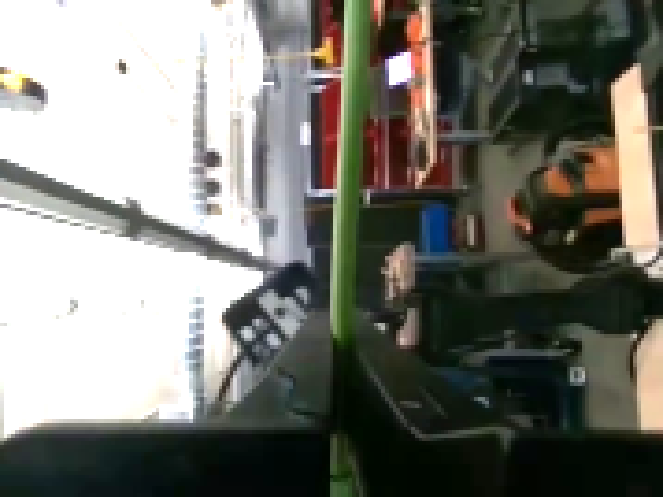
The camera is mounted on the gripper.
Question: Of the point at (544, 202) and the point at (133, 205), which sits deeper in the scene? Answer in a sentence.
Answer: The more distant is the point at (133, 205).

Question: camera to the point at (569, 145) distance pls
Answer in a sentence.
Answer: It's 2.17 m away.

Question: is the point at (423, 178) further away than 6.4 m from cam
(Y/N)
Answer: N.

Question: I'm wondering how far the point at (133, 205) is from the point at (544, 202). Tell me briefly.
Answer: Roughly 1.83 m in a straight line.

